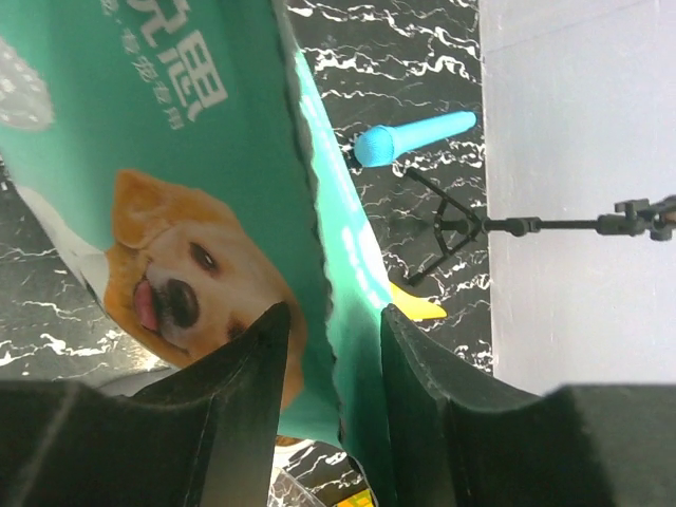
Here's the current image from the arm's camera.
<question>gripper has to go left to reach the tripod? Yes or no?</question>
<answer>no</answer>
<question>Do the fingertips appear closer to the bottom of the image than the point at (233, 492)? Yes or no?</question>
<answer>no</answer>
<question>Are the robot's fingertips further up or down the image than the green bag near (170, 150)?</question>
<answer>down</answer>
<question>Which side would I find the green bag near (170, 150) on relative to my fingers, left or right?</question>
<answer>left</answer>
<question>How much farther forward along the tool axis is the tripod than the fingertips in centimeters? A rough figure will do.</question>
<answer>21</answer>
